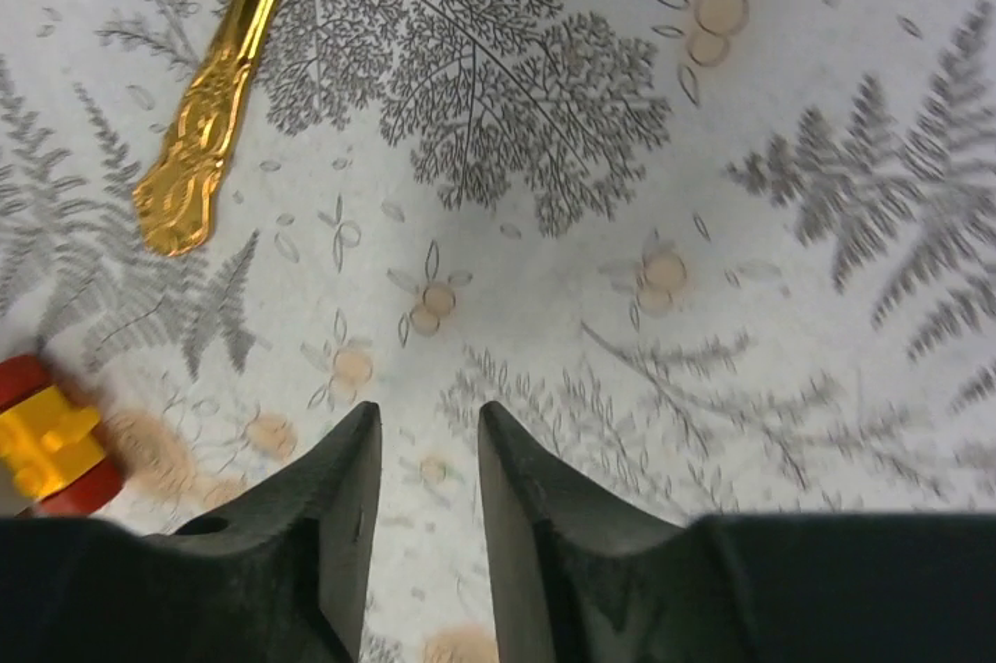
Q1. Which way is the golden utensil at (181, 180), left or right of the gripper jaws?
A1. left

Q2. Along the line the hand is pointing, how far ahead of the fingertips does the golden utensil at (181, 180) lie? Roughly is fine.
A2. ~7 cm

